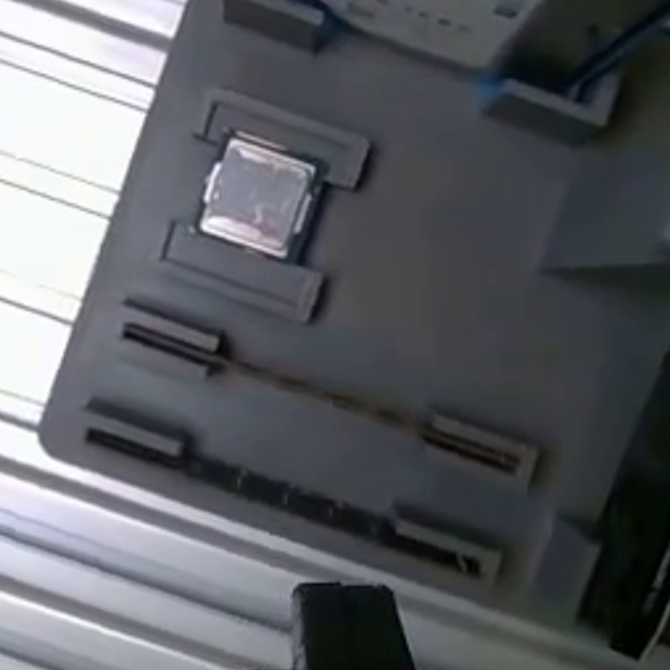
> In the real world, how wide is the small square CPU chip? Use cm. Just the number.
3.5
